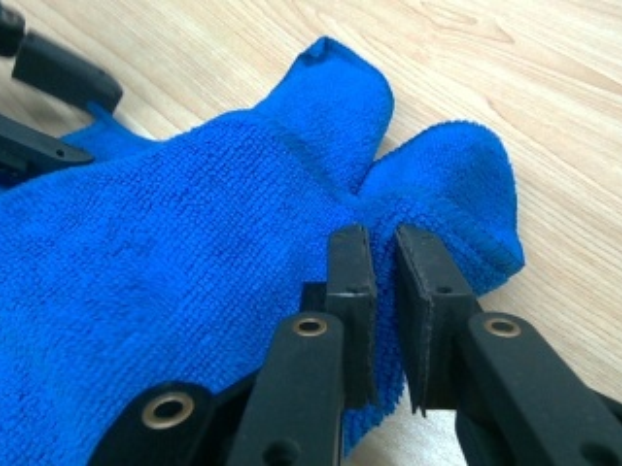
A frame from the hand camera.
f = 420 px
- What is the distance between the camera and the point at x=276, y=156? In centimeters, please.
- 13.0 centimeters
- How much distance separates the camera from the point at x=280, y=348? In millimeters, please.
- 63 millimeters
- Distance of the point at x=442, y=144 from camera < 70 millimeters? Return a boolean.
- false
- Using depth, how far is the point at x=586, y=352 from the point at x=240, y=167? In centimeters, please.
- 12.6 centimeters
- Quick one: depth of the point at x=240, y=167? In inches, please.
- 5.0 inches
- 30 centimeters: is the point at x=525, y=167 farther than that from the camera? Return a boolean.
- false
